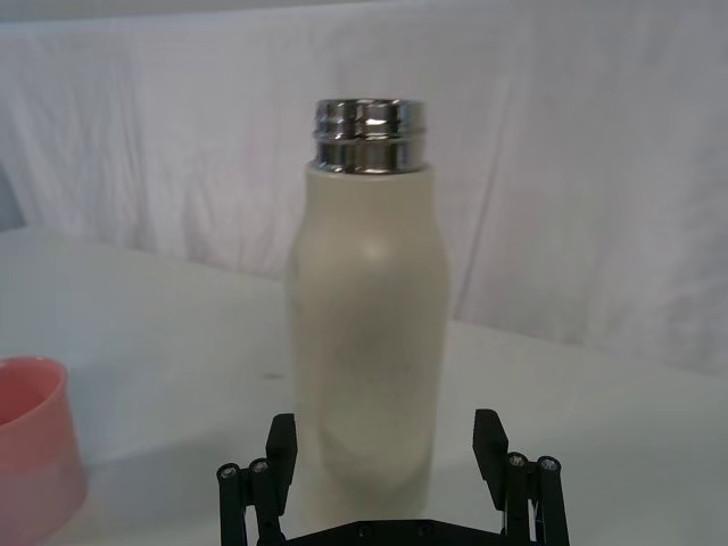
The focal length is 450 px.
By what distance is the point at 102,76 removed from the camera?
2.106 ft

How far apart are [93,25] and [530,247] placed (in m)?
0.660

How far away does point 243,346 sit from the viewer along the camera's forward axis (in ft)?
1.386

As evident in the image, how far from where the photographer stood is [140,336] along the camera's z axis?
17.20 inches

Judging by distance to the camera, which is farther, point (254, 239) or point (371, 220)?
point (254, 239)

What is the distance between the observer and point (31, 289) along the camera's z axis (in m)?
0.528

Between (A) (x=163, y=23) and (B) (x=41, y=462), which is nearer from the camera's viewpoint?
(B) (x=41, y=462)

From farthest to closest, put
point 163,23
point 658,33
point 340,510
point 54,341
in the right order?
1. point 163,23
2. point 54,341
3. point 658,33
4. point 340,510

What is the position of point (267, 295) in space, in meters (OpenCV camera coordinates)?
(-0.116, 0.018, 0.523)

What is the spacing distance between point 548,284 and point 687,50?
23.3 cm

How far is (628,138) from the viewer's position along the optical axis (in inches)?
15.73

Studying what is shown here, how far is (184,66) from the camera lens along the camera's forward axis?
1.895 feet

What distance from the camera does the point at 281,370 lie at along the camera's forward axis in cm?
39.0

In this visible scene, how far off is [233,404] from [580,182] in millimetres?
371

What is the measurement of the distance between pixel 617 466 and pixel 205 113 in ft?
1.941

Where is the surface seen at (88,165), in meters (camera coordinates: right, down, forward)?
(-0.453, -0.186, 0.719)

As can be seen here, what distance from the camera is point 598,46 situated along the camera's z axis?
385 mm

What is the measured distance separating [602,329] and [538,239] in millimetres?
118

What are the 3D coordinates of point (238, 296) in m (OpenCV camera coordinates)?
(-0.150, 0.019, 0.519)

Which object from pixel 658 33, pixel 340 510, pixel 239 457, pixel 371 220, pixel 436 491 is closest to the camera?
pixel 371 220

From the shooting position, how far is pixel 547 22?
394 mm

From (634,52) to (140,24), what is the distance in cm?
58.8

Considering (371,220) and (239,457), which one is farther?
(239,457)
